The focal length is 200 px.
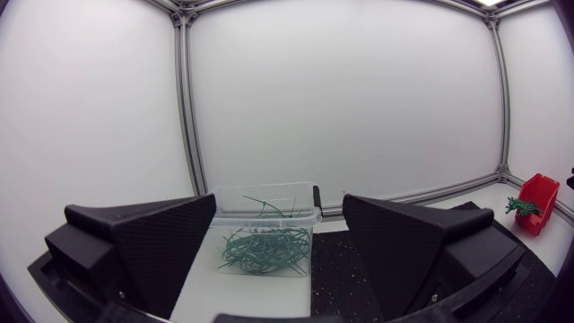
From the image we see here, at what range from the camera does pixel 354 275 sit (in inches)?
13.78

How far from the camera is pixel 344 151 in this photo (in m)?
0.61

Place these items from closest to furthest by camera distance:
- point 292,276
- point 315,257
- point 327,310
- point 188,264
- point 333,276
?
point 188,264, point 327,310, point 333,276, point 292,276, point 315,257

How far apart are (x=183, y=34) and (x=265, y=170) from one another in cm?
54.9

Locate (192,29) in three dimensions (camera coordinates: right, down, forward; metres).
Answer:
(-0.306, -0.417, 0.590)

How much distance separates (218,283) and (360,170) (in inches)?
20.77

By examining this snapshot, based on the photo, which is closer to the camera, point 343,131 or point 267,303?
point 267,303

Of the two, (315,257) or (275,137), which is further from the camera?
(275,137)

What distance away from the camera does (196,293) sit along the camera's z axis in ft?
1.12

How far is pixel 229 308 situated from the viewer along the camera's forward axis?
1.009ft

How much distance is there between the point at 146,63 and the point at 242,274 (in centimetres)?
61.4

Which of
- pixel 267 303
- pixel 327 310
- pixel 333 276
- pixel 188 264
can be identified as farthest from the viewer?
pixel 333 276

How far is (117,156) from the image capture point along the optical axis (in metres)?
0.35

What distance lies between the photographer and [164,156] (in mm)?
533

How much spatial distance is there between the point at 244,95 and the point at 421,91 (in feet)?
1.94

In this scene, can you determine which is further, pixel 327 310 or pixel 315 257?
pixel 315 257

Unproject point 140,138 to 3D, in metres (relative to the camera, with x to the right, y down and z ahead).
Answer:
(-0.353, -0.020, 0.435)

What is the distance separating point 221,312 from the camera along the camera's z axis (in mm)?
295

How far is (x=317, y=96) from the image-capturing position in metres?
0.59

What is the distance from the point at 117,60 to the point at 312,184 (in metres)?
0.58

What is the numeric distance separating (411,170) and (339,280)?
461mm

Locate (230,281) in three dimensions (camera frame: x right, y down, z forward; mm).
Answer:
(-113, 315, 391)

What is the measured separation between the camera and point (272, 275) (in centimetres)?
40.2
